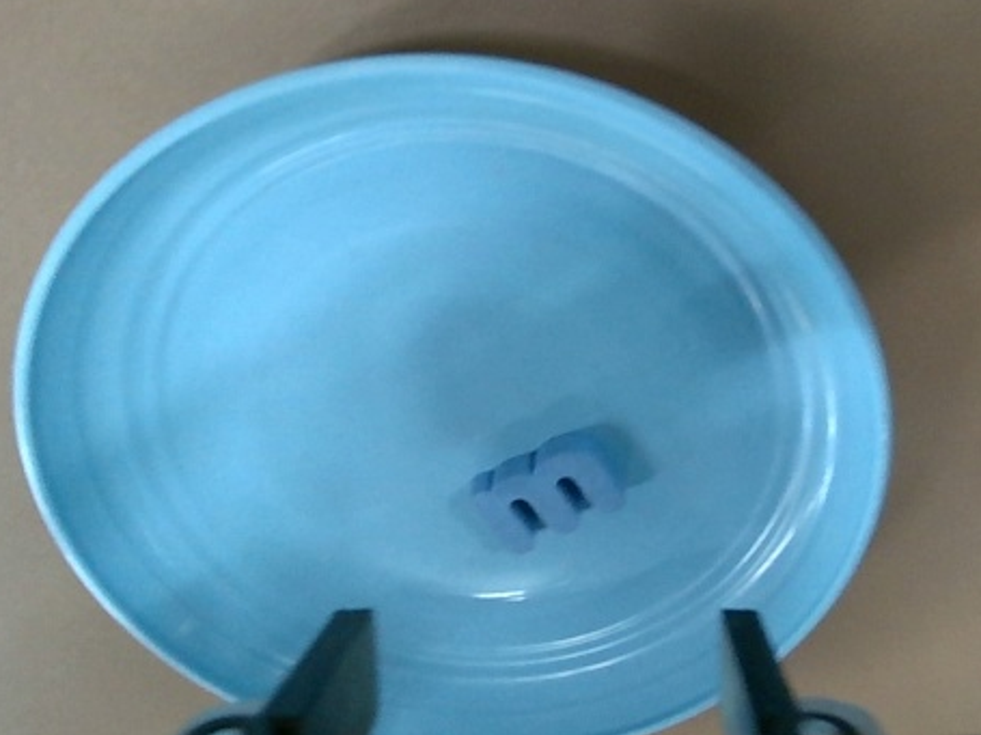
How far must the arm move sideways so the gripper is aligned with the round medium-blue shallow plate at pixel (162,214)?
7.9 cm to the left
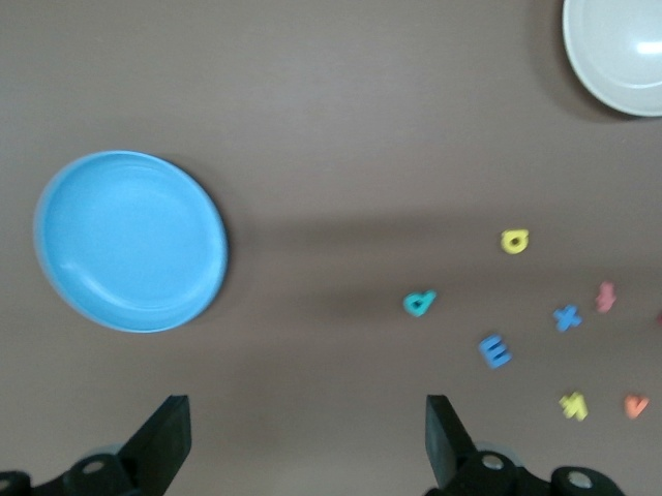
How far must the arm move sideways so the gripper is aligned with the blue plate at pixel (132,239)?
21.1 cm to the left
